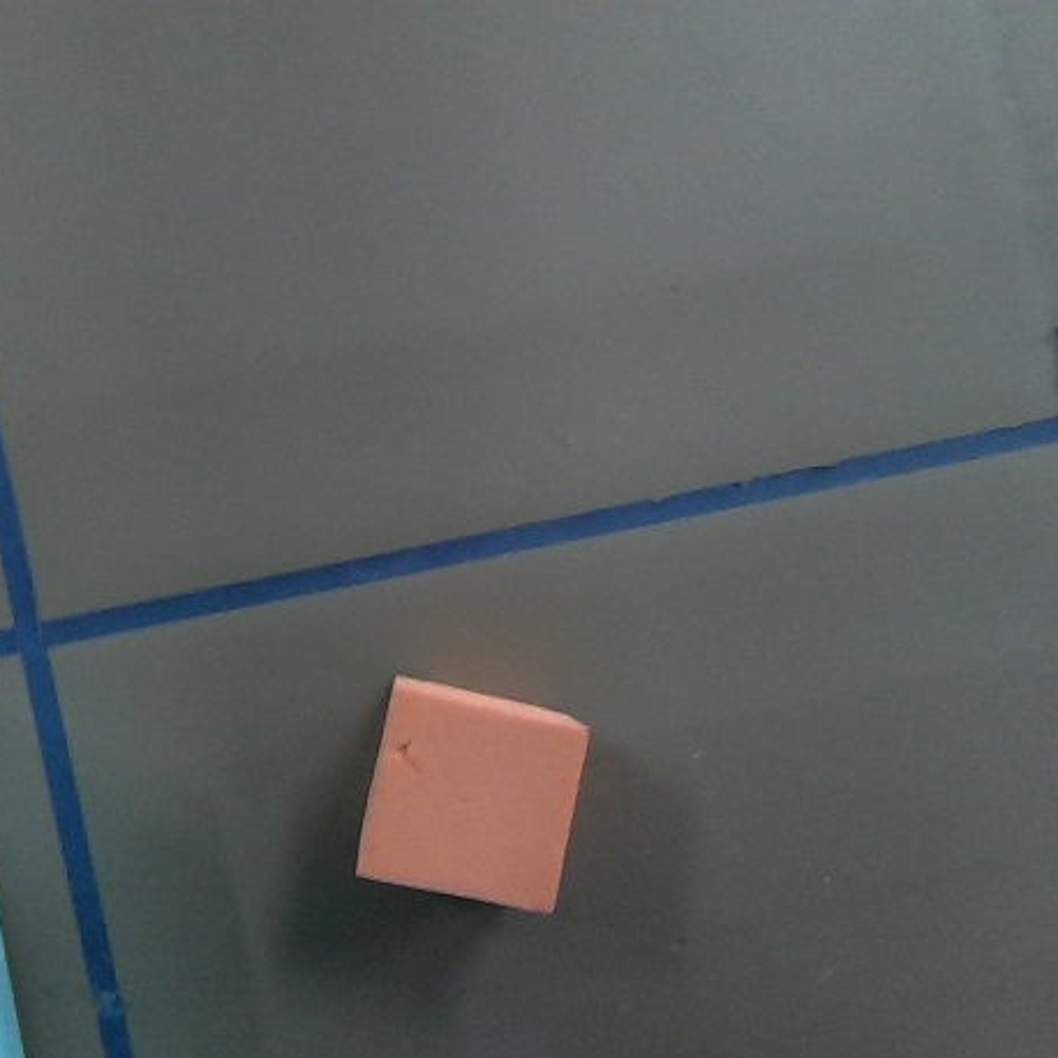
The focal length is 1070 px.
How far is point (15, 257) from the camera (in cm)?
39.1
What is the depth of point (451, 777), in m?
0.337
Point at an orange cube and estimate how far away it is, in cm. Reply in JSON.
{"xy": [479, 772], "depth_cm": 33.7}
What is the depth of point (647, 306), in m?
0.402
